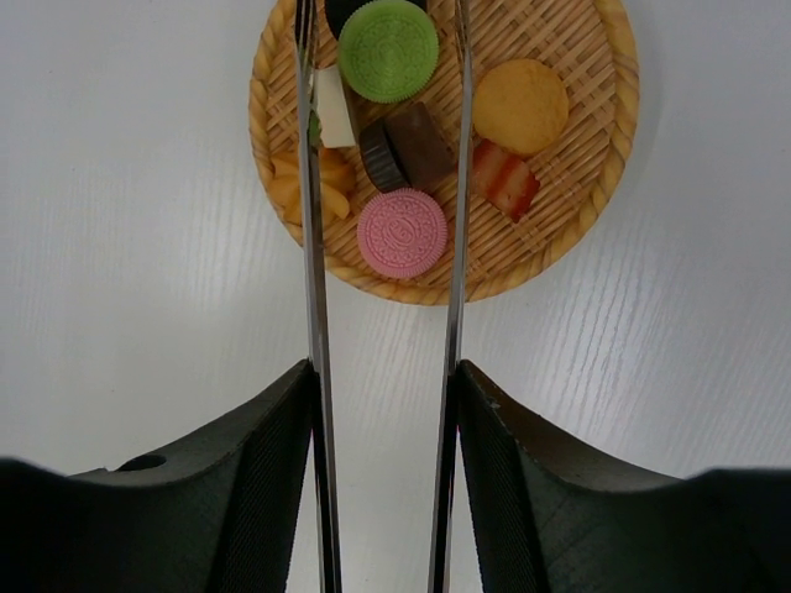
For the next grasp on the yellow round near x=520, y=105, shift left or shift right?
right

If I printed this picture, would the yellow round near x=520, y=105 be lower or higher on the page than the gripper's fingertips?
higher

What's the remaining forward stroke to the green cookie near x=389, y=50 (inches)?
5.4

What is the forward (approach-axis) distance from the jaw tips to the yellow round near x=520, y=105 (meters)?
0.121

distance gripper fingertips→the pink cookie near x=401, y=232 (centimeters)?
10.0

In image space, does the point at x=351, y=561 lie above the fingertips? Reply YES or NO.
NO

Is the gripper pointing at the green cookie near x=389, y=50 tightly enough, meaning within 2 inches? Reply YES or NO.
YES

